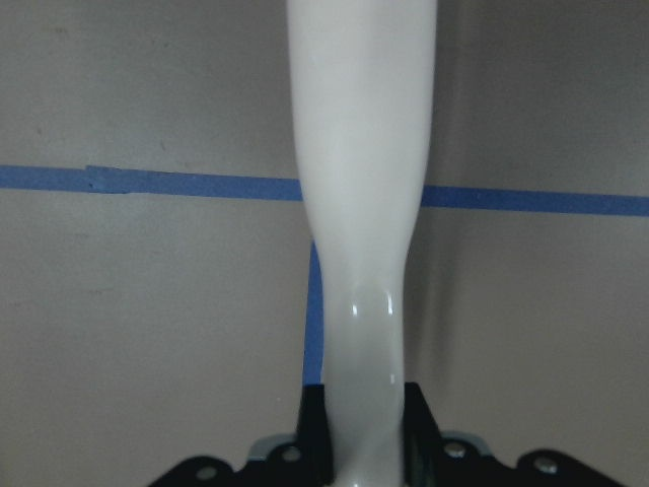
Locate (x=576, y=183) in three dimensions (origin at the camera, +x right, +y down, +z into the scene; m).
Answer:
(0.115, -0.027, 0.219)

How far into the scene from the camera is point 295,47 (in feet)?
0.416

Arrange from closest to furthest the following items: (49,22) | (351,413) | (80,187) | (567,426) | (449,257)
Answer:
(351,413) → (49,22) → (80,187) → (449,257) → (567,426)

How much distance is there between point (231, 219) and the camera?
20.9 cm

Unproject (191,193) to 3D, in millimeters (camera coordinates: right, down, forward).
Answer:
(-60, -20, 203)

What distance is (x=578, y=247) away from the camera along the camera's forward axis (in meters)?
0.231

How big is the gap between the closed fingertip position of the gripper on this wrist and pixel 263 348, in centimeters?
8.5

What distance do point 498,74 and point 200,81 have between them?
0.124 metres

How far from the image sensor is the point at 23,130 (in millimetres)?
188

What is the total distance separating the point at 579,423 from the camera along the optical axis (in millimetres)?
269

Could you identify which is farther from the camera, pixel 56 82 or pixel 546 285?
pixel 546 285

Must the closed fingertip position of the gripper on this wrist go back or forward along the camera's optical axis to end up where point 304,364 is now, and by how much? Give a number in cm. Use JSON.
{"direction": "forward", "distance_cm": 7.8}

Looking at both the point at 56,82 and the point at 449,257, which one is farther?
the point at 449,257

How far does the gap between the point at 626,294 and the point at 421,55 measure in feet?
0.636

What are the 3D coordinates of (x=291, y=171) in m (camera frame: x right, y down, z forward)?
(-0.017, -0.030, 0.204)

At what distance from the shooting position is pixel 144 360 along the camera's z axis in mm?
228

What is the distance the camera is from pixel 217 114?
193 mm

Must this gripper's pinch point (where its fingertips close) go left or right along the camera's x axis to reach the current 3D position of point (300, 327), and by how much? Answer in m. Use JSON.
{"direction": "left", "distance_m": 0.025}

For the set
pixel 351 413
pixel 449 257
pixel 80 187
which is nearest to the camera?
pixel 351 413

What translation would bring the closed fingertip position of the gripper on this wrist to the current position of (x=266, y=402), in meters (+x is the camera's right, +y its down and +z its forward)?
(-0.044, 0.024, 0.084)

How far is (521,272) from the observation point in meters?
0.232

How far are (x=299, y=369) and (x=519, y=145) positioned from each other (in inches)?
5.93

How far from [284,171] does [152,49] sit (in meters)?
0.070

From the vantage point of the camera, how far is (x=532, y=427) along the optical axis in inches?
10.50

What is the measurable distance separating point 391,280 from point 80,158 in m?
0.144

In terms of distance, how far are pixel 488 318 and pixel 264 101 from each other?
0.499ft

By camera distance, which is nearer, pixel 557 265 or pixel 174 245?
pixel 174 245
